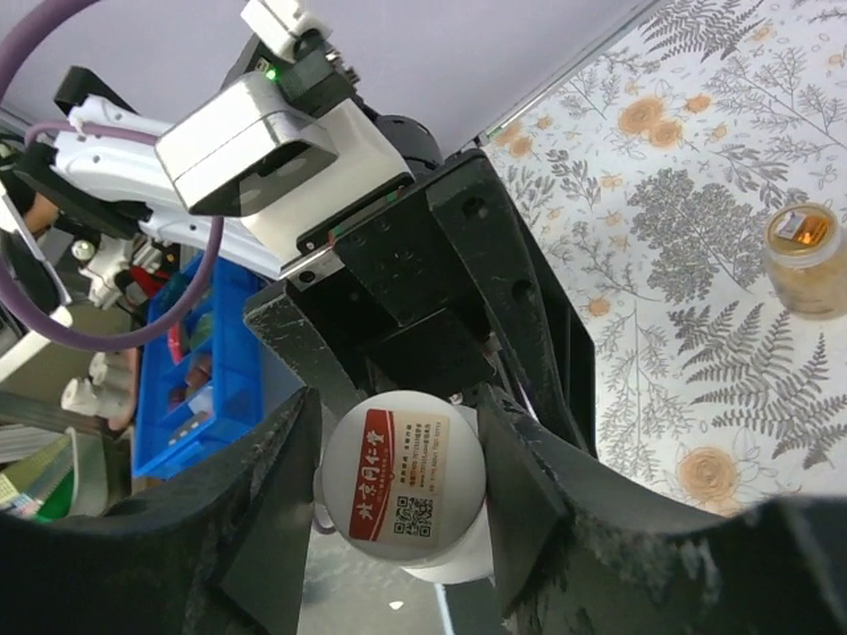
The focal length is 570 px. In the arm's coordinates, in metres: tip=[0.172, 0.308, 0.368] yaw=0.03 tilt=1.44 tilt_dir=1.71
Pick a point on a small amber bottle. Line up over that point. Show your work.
Small amber bottle: at (813, 265)
Spot straight below the gripper: (743, 555)
Offset right in the image: about 0.101 m
Offset up in the image: about 0.151 m
Image right, in the arm's axes = (cos(yaw), sin(yaw)) = (cos(0.03), sin(0.03)) = (1.000, 0.030)
Image up, in the arm's axes = (-sin(yaw), cos(yaw)) = (-0.030, 1.000)
Move = offset right * image right + offset up * image up = 0.101 * (1.000, 0.030) + 0.151 * (-0.030, 1.000) = (0.096, 0.154) m
Target = tip + move = (0.172, 0.308) + (0.096, 0.154) = (0.268, 0.462) m
Length of the move = sqrt(0.096^2 + 0.154^2) = 0.181 m
Already lined up (within 0.02 m)? 0.181 >= 0.02, so no
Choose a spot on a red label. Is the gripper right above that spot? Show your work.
Red label: at (376, 450)
Spot straight below the gripper: (743, 555)
Offset right in the image: about 0.006 m (measured parallel to the ground, though from here the point appears left of the landing spot)
Offset up in the image: about -0.020 m (measured parallel to the ground, though from here the point appears above the landing spot)
Image right, in the arm's axes = (cos(yaw), sin(yaw)) = (cos(0.03), sin(0.03)) = (1.000, 0.030)
Image up, in the arm's axes = (-sin(yaw), cos(yaw)) = (-0.030, 1.000)
Move = offset right * image right + offset up * image up = 0.006 * (1.000, 0.030) + (-0.020) * (-0.030, 1.000) = (0.007, -0.020) m
Target = tip + move = (0.172, 0.308) + (0.007, -0.020) = (0.179, 0.288) m
Length of the move = sqrt(0.007^2 + (-0.020)^2) = 0.021 m
Lined up (within 0.02 m)? 0.021 >= 0.02, so no
